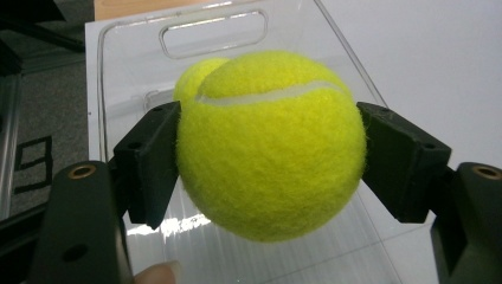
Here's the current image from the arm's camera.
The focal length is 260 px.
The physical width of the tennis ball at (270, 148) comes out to 6.7 cm.
